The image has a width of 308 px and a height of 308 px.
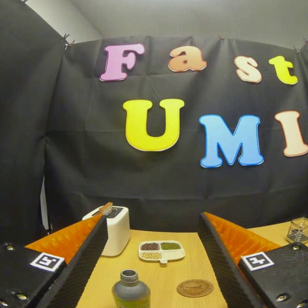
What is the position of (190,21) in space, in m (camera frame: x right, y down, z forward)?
(0.443, -1.803, 1.655)

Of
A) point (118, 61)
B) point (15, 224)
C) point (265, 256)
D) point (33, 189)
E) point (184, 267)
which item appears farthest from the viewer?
point (118, 61)

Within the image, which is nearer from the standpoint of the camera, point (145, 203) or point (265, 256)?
point (265, 256)

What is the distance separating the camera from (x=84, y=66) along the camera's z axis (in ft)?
3.179

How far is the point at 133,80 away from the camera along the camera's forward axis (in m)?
0.936

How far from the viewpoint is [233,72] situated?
908 millimetres

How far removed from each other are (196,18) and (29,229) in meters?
2.671

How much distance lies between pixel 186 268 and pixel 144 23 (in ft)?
8.582

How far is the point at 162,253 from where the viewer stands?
20.52 inches

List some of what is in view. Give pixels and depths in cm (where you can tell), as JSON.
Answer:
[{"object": "white box-shaped appliance", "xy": [116, 228], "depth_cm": 50.2}, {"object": "round brown coaster", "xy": [195, 289]}, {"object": "small wire basket", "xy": [300, 231]}, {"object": "small bottle", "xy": [131, 298]}, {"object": "white divided tray", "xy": [161, 251], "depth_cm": 53.7}]

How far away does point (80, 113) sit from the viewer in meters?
0.919

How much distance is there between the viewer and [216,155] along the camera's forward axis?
0.847m

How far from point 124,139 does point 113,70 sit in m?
0.488

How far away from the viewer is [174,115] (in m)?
0.890

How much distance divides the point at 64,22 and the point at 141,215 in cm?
213.7

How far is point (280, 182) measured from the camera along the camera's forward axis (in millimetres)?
792

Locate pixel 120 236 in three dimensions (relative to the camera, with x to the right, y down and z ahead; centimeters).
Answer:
(-10.6, 30.1, 53.0)

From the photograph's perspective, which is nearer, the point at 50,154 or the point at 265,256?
the point at 265,256
